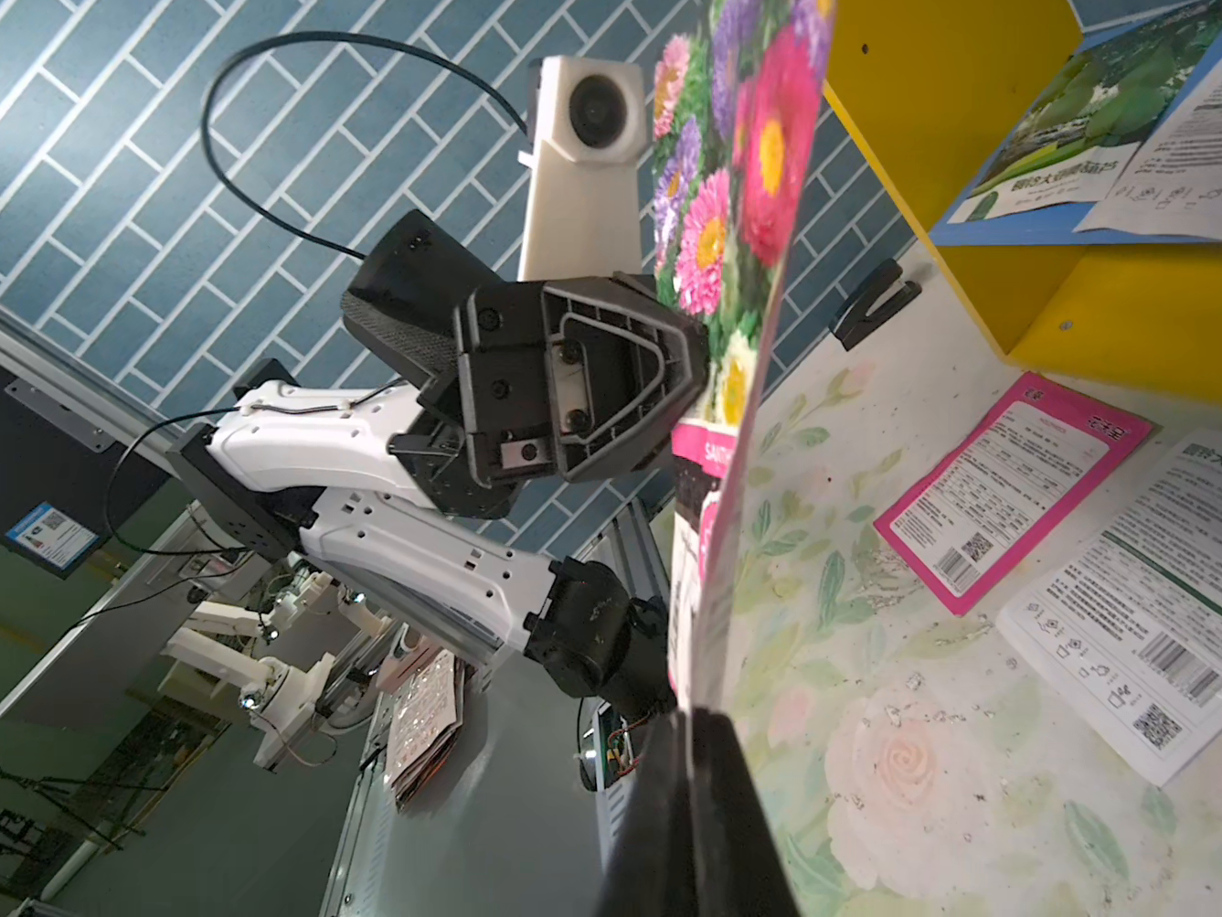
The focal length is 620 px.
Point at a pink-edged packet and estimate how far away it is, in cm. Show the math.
Location: (1048, 442)
Opposite edges: (915, 571), (1092, 399)
Size in pixels = sqrt((1092 - 915)**2 + (571 - 399)**2) = 247 px
Actual size ~ 17.5 cm
Depth = focal length * actual size / size in pixels = 620 * 17.5 / 247 = 43.9 cm
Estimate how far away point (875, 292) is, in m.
0.685
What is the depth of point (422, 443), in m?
0.440
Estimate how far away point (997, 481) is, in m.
0.463
